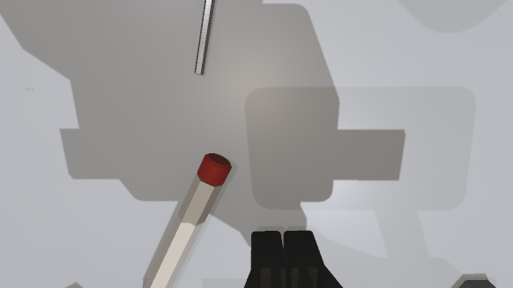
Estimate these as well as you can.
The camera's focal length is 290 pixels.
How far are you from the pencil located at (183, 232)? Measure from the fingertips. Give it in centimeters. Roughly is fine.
Approx. 4 centimeters
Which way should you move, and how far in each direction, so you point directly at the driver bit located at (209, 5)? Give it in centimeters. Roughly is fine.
Left by 2 centimeters; up by 8 centimeters
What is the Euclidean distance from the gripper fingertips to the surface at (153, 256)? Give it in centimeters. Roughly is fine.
Approx. 5 centimeters
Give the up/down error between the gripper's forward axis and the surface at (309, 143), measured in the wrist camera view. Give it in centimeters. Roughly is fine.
Up by 4 centimeters
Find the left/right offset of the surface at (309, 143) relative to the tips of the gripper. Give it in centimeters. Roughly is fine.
Right by 1 centimeter
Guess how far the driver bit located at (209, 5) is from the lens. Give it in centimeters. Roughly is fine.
Approx. 9 centimeters
